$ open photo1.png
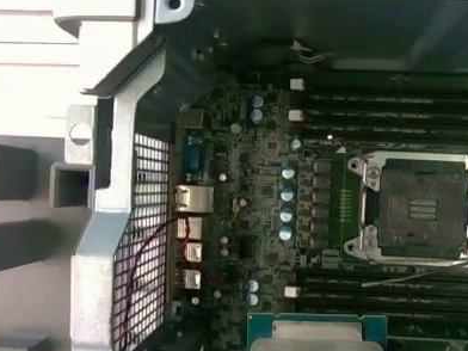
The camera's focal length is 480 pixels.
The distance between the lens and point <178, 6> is 19 cm.
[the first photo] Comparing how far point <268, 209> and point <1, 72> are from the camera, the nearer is point <268, 209>.
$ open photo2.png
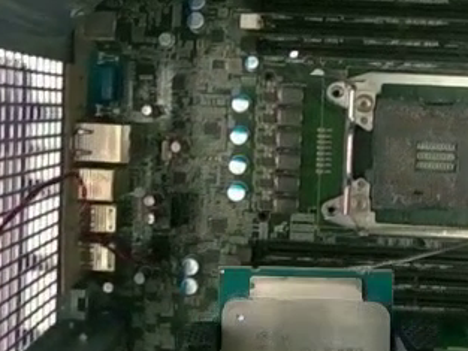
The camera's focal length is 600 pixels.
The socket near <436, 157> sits 27 cm from the camera.
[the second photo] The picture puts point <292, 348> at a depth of 15 cm.
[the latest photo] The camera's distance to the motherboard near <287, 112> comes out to 28 cm.
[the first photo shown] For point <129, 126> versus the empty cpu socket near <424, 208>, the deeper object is the empty cpu socket near <424, 208>.
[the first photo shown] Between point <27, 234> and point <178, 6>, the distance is 23 cm.
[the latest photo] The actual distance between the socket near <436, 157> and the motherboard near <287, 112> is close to 7 cm.
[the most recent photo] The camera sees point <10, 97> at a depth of 21 cm.
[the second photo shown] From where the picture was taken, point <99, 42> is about 28 cm away.
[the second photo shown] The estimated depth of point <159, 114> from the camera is 29 cm.
